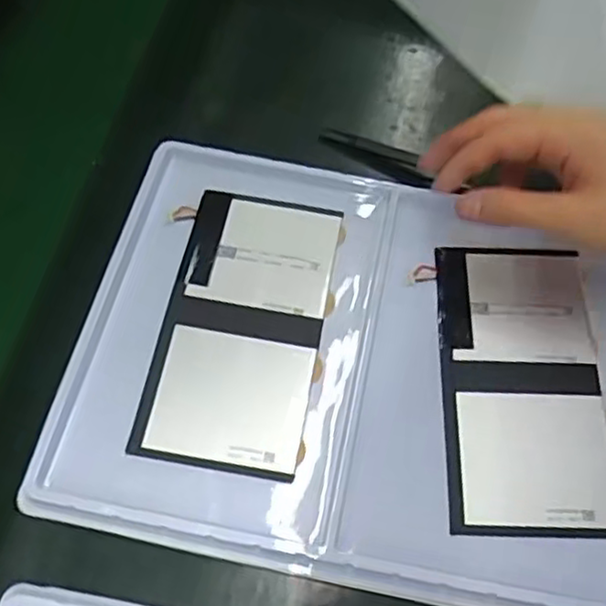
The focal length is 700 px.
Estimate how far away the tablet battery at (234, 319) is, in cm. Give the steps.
Endpoints: (263, 200), (210, 467)
Real size ≈ 16.1 cm
Apparent size = sqrt((263 - 210)^2 + (467 - 200)^2) = 272 px
Depth = focal length * real size / apparent size = 700 * 16.1 / 272 = 41.4 cm
